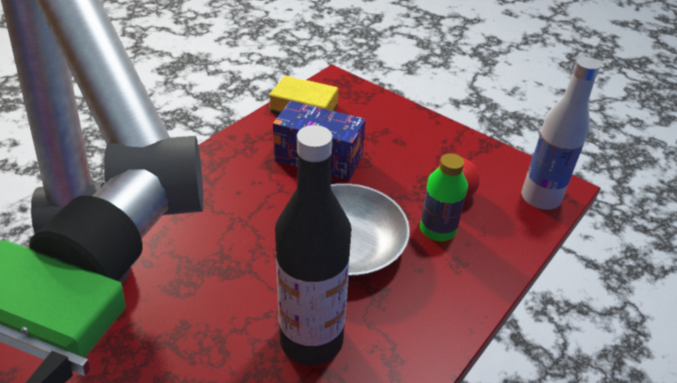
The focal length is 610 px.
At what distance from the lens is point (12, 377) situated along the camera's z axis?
0.677 meters

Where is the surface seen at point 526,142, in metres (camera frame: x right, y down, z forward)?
(0.719, -0.188, 2.329)

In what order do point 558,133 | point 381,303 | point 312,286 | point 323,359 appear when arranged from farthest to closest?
point 558,133 > point 381,303 > point 323,359 > point 312,286

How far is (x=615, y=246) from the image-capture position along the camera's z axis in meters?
1.944

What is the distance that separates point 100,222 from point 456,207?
498 mm

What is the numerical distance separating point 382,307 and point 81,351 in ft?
1.422

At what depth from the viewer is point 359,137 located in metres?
0.927

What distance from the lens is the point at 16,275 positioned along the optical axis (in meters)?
0.415

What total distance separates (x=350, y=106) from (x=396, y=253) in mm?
374

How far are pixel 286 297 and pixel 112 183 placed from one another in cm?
22.8

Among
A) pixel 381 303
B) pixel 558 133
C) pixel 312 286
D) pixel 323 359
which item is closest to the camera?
pixel 312 286

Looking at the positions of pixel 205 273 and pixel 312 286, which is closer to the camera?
pixel 312 286

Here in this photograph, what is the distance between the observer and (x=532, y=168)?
34.98 inches

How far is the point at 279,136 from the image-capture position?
930 mm

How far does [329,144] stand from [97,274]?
0.692 ft

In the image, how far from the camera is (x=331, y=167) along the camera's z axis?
3.061 feet

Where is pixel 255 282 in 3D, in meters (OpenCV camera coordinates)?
(-0.107, 0.117, 0.787)

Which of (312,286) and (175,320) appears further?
(175,320)

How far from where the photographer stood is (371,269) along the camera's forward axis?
78.8cm

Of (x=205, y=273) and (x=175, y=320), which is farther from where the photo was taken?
(x=205, y=273)

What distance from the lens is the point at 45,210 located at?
0.675 m

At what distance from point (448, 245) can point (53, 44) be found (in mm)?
546

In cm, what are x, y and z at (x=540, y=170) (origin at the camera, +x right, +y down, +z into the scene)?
(28.9, -3.0, 87.1)
